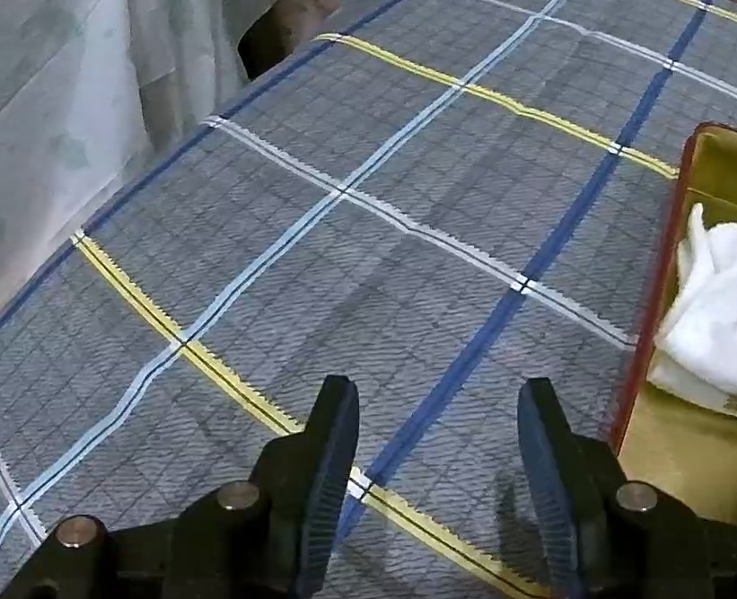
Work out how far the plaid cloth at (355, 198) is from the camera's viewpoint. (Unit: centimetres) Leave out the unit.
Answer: 27.0
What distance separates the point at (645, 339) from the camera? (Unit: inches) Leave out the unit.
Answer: 6.4
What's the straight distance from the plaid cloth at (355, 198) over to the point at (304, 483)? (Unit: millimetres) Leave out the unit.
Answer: 200
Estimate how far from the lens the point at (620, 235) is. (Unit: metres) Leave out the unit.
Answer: 0.239
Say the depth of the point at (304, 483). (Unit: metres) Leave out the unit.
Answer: 0.086
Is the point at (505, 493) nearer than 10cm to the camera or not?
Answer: Nope
